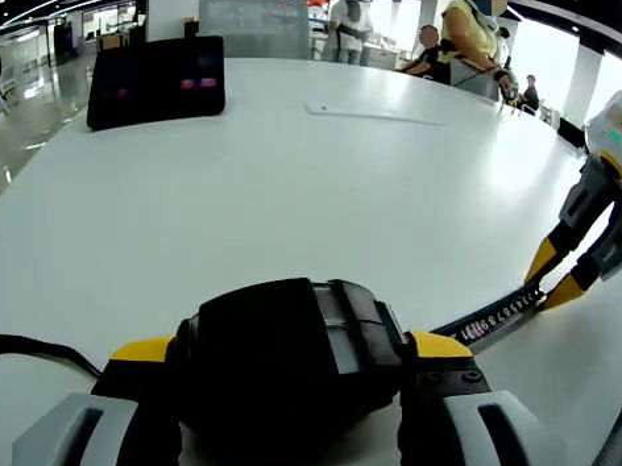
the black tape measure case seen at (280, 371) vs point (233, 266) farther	point (233, 266)
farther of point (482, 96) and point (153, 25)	point (153, 25)
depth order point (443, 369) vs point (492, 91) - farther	point (492, 91)
